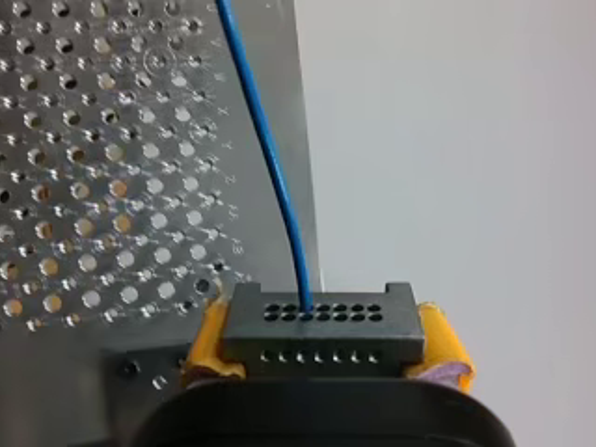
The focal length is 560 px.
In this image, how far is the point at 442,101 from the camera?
37.3cm

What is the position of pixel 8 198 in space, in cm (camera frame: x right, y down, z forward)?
(-15.6, -1.3, 30.9)

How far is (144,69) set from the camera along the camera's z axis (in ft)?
1.070

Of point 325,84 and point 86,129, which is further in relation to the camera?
point 325,84

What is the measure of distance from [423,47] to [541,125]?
0.100 metres

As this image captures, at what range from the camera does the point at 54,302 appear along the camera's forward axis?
1.021 ft

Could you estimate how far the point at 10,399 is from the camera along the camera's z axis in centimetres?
30.4

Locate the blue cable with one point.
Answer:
[272,159]

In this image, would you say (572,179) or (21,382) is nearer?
(21,382)

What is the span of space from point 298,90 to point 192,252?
0.116 m

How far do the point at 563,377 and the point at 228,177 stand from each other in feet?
0.881

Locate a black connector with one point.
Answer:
(323,330)

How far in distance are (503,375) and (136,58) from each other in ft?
1.016

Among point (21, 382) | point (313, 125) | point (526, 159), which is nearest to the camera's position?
point (21, 382)

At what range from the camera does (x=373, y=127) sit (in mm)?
366

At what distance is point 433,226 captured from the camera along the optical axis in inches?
14.76

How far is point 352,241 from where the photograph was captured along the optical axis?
1.206 ft

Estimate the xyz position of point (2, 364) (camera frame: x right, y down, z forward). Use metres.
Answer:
(-0.158, 0.075, 0.304)

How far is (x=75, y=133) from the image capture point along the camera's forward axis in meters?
0.317
